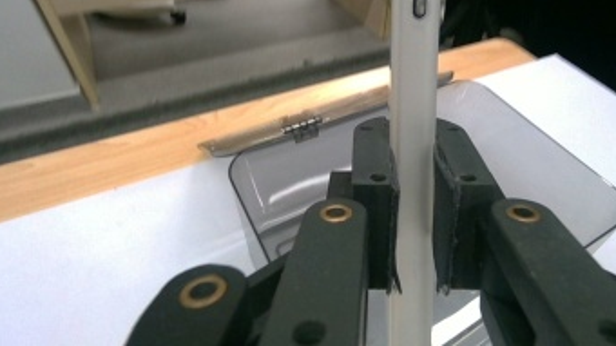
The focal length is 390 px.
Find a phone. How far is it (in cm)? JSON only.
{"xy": [413, 93], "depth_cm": 9.4}
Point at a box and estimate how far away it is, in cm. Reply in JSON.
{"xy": [526, 174], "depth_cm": 33.0}
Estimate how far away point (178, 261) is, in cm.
30.6
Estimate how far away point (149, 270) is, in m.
0.298
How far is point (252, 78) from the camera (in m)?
1.460
